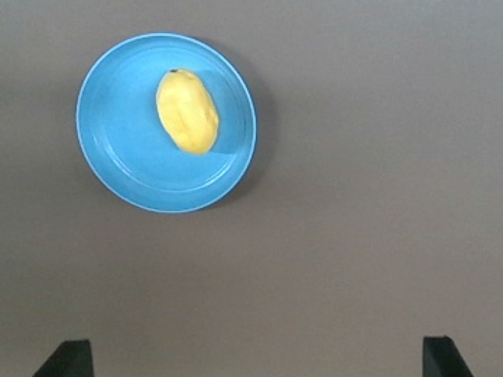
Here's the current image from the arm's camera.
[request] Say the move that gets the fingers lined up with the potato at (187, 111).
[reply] 9 centimetres to the left; 5 centimetres up
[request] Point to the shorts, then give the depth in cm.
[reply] I can't see the shorts here.
